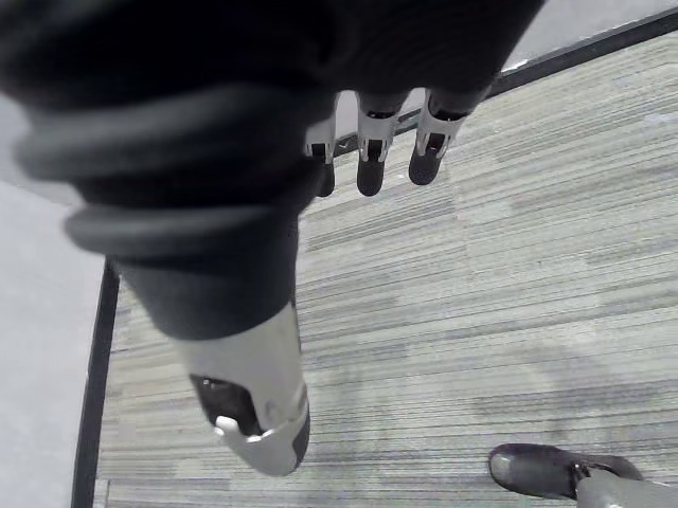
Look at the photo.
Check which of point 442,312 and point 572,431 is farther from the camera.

point 442,312

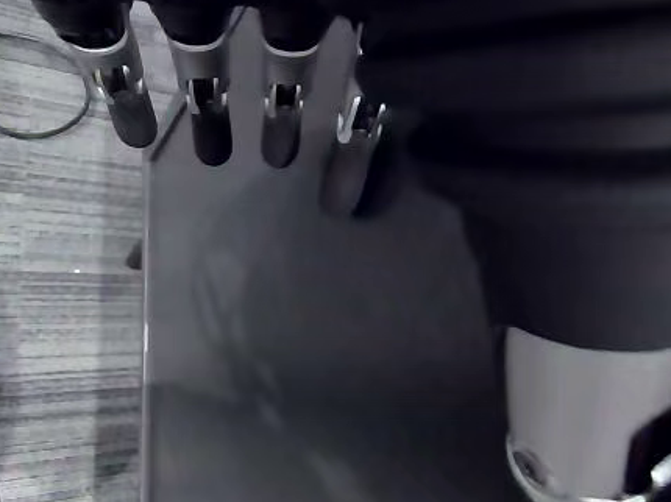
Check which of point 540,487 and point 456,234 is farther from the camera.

point 456,234

